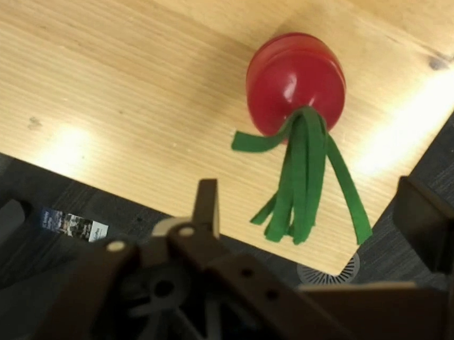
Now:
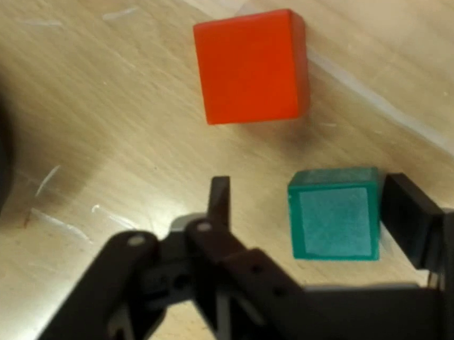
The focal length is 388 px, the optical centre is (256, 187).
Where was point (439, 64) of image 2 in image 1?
out of view
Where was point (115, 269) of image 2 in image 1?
on the gripper
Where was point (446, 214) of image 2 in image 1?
on the gripper
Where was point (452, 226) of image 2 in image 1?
on the gripper
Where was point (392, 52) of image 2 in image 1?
out of view
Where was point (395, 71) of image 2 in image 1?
out of view
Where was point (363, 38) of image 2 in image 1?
out of view
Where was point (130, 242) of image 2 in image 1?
on the gripper
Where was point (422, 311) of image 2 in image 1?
on the gripper
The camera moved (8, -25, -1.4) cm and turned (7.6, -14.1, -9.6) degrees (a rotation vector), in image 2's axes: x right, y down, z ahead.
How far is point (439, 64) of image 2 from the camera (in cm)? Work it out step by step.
Same point in image 1: out of view, so can't triangulate
Depth by eye ≈ 16.1 cm
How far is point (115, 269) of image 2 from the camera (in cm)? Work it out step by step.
Same point in image 1: it moves with the camera, so can't triangulate
Depth by eye ≈ 9.9 cm
